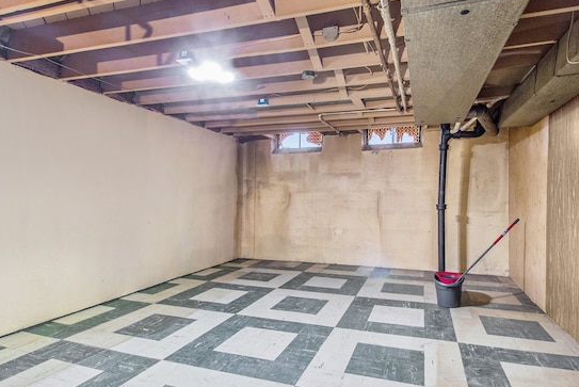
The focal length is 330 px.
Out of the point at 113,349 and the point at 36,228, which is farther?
the point at 36,228

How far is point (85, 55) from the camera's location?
3193 mm

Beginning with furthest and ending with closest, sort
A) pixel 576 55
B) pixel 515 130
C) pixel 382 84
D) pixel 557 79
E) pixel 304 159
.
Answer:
pixel 304 159
pixel 515 130
pixel 382 84
pixel 557 79
pixel 576 55

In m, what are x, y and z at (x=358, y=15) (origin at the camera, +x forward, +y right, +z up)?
(2.27, 0.49, 1.24)

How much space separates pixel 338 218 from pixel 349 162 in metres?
1.02

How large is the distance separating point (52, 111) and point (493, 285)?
5697 mm

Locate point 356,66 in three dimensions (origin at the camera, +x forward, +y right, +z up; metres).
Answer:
(2.90, 0.60, 1.13)

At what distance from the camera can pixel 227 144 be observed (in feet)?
20.2

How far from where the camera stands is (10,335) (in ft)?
9.59

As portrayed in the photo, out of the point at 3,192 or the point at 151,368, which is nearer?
the point at 151,368

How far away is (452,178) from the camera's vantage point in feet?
17.1

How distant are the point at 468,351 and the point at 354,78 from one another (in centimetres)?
265

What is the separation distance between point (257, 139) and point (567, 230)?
4973 mm

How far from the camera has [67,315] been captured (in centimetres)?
341

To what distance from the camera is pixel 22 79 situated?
3.06 metres

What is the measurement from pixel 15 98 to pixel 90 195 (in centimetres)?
111

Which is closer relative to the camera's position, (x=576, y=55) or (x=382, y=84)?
(x=576, y=55)

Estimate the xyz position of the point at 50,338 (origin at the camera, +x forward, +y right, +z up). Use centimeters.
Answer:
(286, -204, -124)

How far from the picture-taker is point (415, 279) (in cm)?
479

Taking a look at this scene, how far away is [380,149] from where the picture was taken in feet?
18.6

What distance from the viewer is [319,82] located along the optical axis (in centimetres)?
340

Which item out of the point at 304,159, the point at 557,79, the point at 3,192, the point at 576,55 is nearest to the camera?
the point at 576,55

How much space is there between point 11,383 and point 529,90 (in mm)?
4590
